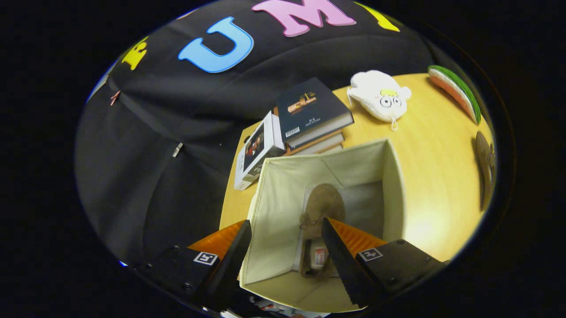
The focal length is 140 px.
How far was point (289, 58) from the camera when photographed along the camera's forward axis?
0.451 m

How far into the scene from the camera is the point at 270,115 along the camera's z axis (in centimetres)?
42.2

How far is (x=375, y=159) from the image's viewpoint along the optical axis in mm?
196

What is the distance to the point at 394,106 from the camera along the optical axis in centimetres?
25.8

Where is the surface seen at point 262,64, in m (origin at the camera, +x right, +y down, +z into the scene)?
(-0.103, -0.491, 0.472)

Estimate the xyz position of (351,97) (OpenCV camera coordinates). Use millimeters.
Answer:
(172, -207, 323)

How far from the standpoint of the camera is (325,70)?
1.617 ft

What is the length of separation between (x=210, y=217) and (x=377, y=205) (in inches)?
36.33

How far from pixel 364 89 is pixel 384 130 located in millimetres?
136

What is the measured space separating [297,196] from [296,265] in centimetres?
20.3

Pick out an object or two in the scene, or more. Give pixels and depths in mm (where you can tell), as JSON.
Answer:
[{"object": "open storage box", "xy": [393, 185], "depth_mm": 148}, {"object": "brown shoe", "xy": [322, 207]}]

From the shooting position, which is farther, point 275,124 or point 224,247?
point 275,124

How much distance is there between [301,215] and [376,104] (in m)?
0.371

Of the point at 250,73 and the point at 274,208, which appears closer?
the point at 274,208

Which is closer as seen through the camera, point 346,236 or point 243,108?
point 346,236

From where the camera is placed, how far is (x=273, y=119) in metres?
0.412

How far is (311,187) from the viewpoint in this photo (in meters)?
0.346

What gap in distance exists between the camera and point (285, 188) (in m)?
0.286
